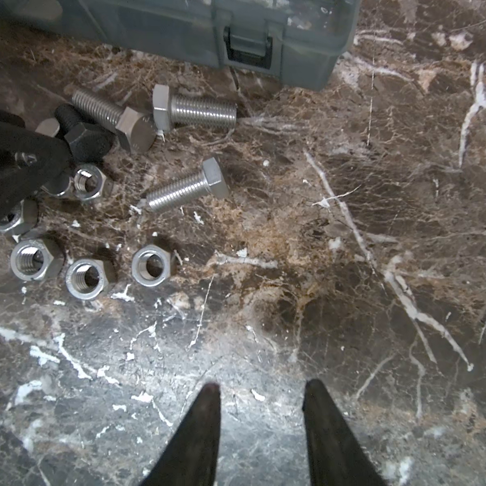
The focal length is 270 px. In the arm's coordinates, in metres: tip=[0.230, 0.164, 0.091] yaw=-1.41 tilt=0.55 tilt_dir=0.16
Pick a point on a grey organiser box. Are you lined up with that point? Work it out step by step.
Grey organiser box: pixel (286, 39)
Spot straight below the gripper: (262, 336)
Gap right in the image ≈ 0.009 m
Gap up in the image ≈ 0.151 m
Image right, in the arm's axes = (cos(yaw), sin(yaw)) = (cos(-1.41), sin(-1.41)) = (0.160, -0.987)
Image up, in the arm's axes = (-sin(yaw), cos(yaw)) = (0.987, 0.160)
Move = gap right · image right + gap up · image up = 0.009 · (0.160, -0.987) + 0.151 · (0.987, 0.160) = (0.150, 0.015) m
New position = tip + move = (0.230, 0.164) + (0.150, 0.015) = (0.380, 0.179) m
Distance to move = √(0.150² + 0.015²) = 0.151 m
Lined up (within 0.02 m)? 0.151 ≥ 0.02, so no
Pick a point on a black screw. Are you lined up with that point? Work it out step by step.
Black screw: pixel (89, 140)
Spot straight below the gripper: (262, 336)
Gap right in the image ≈ -0.108 m
Gap up in the image ≈ 0.113 m
Image right, in the arm's axes = (cos(yaw), sin(yaw)) = (cos(-1.41), sin(-1.41)) = (0.160, -0.987)
Image up, in the arm's axes = (-sin(yaw), cos(yaw)) = (0.987, 0.160)
Move = gap right · image right + gap up · image up = -0.108 · (0.160, -0.987) + 0.113 · (0.987, 0.160) = (0.094, 0.125) m
New position = tip + move = (0.230, 0.164) + (0.094, 0.125) = (0.324, 0.289) m
Distance to move = √(0.094² + 0.125²) = 0.156 m
Lined up (within 0.02 m)? 0.156 ≥ 0.02, so no
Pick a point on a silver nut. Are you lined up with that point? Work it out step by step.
Silver nut: pixel (37, 255)
Spot straight below the gripper: (262, 336)
Gap right in the image ≈ -0.146 m
Gap up in the image ≈ 0.047 m
Image right, in the arm's axes = (cos(yaw), sin(yaw)) = (cos(-1.41), sin(-1.41)) = (0.160, -0.987)
Image up, in the arm's axes = (-sin(yaw), cos(yaw)) = (0.987, 0.160)
Move = gap right · image right + gap up · image up = -0.146 · (0.160, -0.987) + 0.047 · (0.987, 0.160) = (0.023, 0.152) m
New position = tip + move = (0.230, 0.164) + (0.023, 0.152) = (0.253, 0.316) m
Distance to move = √(0.023² + 0.152²) = 0.154 m
Lined up (within 0.02 m)? 0.154 ≥ 0.02, so no
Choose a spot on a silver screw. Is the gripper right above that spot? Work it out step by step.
Silver screw: pixel (205, 183)
Spot straight below the gripper: (262, 336)
Gap right in the image ≈ -0.036 m
Gap up in the image ≈ 0.089 m
Image right, in the arm's axes = (cos(yaw), sin(yaw)) = (cos(-1.41), sin(-1.41)) = (0.160, -0.987)
Image up, in the arm's axes = (-sin(yaw), cos(yaw)) = (0.987, 0.160)
Move = gap right · image right + gap up · image up = -0.036 · (0.160, -0.987) + 0.089 · (0.987, 0.160) = (0.082, 0.050) m
New position = tip + move = (0.230, 0.164) + (0.082, 0.050) = (0.312, 0.214) m
Distance to move = √(0.082² + 0.050²) = 0.096 m
Lined up (within 0.02 m)? 0.096 ≥ 0.02, so no
